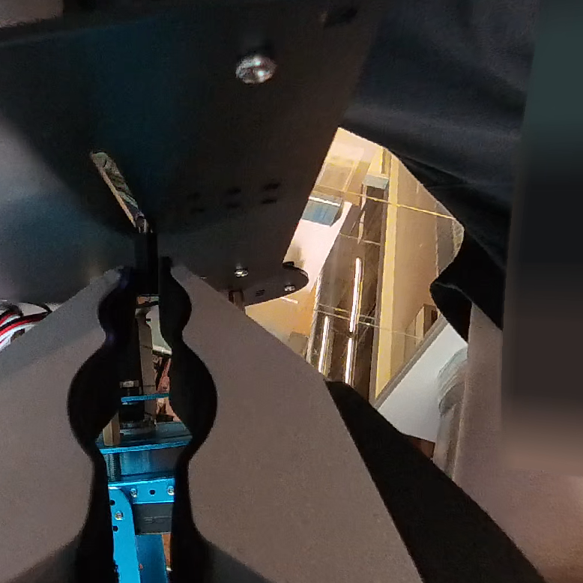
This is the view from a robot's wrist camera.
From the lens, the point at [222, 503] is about 0.074 metres away.
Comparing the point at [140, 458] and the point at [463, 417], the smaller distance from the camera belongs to the point at [140, 458].
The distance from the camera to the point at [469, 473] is 0.354 metres.
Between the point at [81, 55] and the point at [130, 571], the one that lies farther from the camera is the point at [130, 571].
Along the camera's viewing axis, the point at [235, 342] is 0.105 metres out.
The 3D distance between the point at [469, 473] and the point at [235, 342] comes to 0.284 metres.
